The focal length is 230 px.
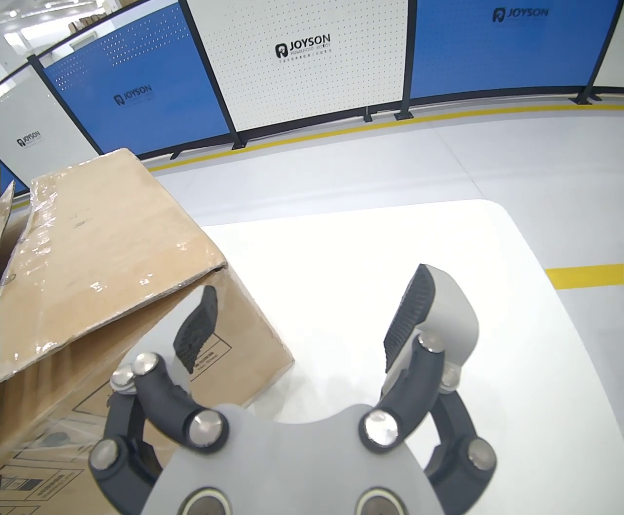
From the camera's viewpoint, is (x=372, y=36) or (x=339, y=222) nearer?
(x=339, y=222)

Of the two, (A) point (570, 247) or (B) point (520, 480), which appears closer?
(B) point (520, 480)

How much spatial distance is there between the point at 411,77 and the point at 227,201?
5.854 ft

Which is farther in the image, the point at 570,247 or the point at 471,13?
the point at 471,13

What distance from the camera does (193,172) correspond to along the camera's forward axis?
6.766 ft

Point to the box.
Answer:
(97, 263)

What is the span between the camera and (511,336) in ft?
0.746

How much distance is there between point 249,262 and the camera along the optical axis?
1.157ft

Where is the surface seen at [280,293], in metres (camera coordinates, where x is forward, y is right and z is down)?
(0.312, -0.039, 0.049)

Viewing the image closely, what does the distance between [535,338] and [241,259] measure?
36.3 centimetres

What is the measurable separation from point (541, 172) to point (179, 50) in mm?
2635

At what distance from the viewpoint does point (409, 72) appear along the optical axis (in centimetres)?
178.8

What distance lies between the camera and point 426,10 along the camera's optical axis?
4.863ft

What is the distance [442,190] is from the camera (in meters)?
1.339

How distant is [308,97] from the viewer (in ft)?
6.438

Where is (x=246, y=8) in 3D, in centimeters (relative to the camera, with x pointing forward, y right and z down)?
(150.4, -44.8, -175.7)

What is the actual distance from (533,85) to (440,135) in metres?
1.052

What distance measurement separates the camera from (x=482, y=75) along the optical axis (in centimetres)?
176.5
